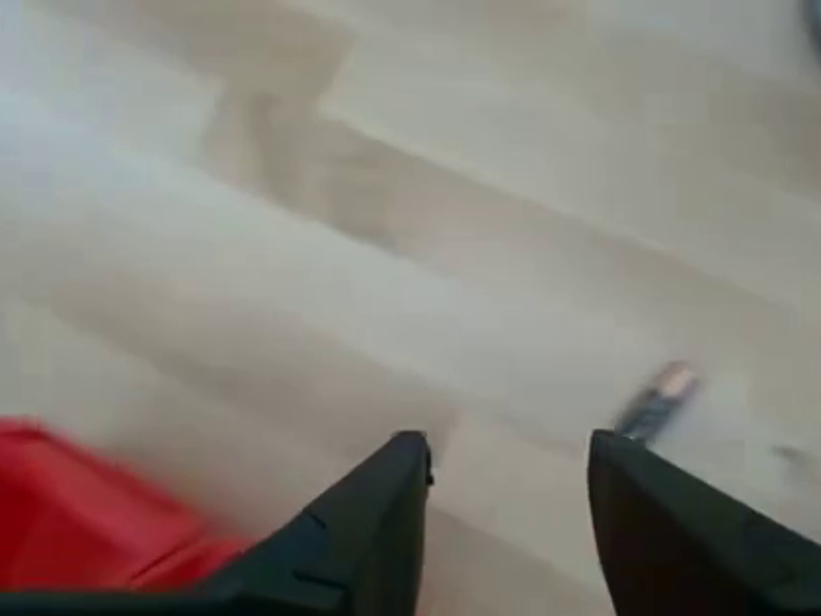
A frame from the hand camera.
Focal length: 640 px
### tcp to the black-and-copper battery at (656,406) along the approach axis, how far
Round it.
15 cm.

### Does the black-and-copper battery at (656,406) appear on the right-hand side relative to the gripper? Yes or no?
Yes.

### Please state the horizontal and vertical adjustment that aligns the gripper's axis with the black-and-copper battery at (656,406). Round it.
Right 7 cm, down 6 cm.

